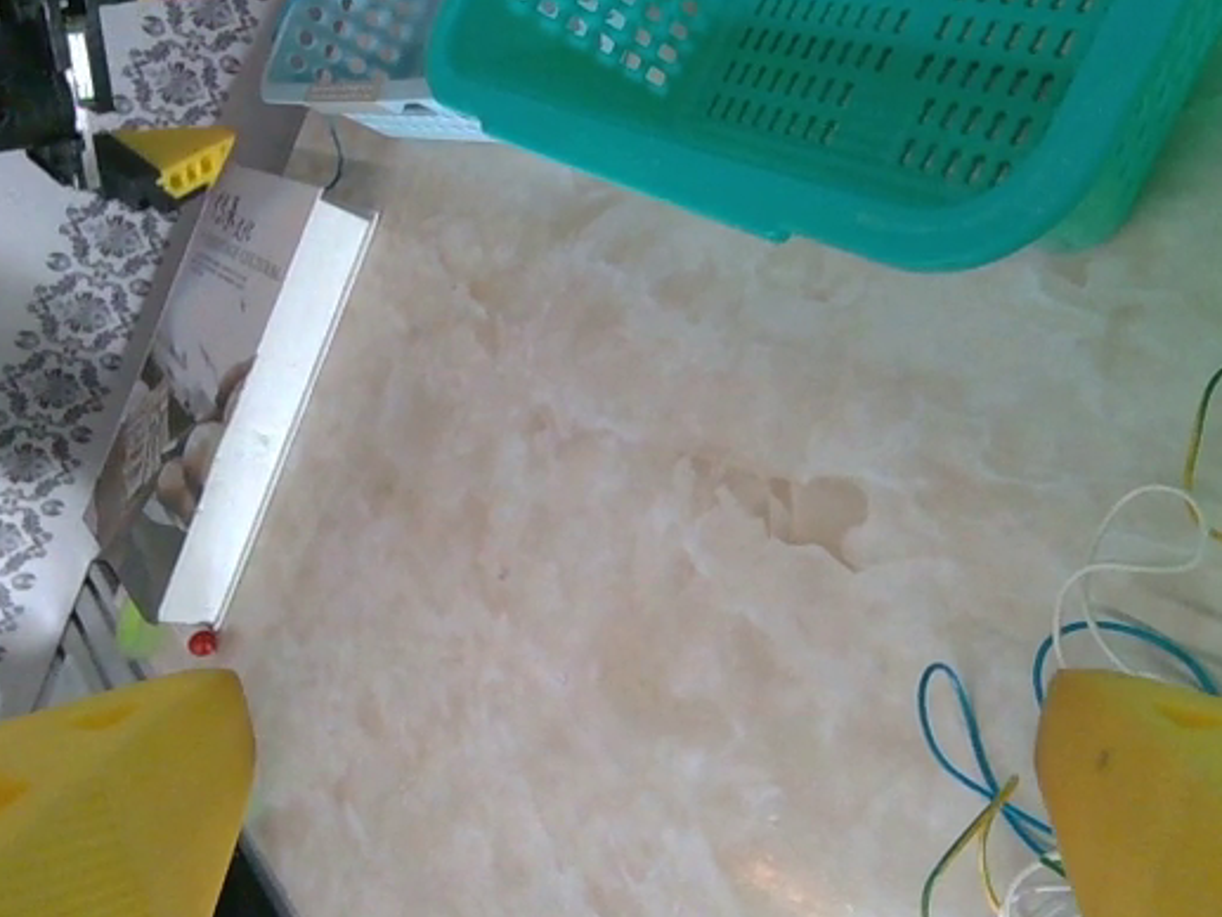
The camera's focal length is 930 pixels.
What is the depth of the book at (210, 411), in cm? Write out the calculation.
True span: about 26.7 cm
Edges: (136, 604), (299, 184)
Span in the image = sqrt((299 - 136)^2 + (604 - 184)^2) = 451 px
Distance = focal length * true span / span in the image = 930 * 26.7 / 451 = 55.1 cm
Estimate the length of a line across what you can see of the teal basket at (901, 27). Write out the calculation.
True span: about 25.2 cm
Edges: (436, 29), (1218, 29)
Span in the image = 1218 - 436 = 782 px
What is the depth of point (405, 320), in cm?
50.9
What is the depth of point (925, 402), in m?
0.293
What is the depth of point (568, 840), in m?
0.340
